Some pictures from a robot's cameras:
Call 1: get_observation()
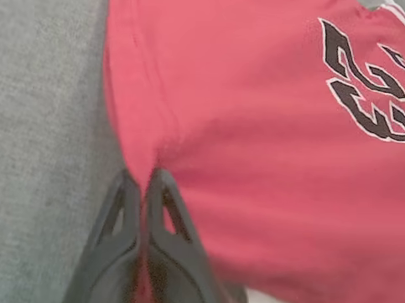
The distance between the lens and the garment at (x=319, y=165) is 8.1 inches.
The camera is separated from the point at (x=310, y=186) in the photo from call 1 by 7.6 inches.
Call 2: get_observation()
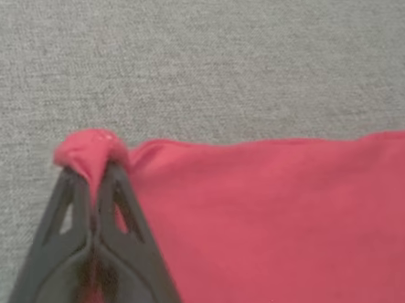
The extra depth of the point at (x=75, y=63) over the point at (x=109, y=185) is 2.4 inches.
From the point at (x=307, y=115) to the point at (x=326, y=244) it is 2.0 inches.
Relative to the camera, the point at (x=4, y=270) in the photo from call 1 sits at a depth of 4.8 inches.
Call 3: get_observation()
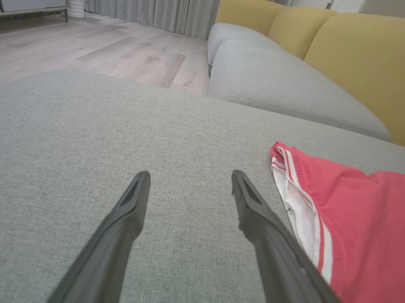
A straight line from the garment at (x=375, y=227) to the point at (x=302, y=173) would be 3.1 inches long.
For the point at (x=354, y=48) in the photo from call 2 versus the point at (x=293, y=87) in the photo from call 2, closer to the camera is the point at (x=293, y=87) in the photo from call 2.
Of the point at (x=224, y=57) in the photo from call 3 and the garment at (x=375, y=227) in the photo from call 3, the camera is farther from the point at (x=224, y=57) in the photo from call 3.
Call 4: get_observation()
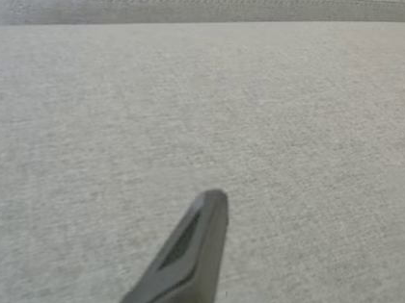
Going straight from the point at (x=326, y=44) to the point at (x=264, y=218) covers 7.3 inches.
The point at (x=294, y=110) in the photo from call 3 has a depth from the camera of 23.9 inches.
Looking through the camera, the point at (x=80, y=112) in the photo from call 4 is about 8.7 inches away.
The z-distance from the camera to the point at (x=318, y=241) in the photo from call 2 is 5.4 inches.
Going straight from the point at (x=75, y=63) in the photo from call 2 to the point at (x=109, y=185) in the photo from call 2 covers 3.0 inches.
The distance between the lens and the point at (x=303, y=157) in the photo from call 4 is 7.8 inches.
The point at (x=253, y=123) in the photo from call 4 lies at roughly 8.7 inches from the camera.
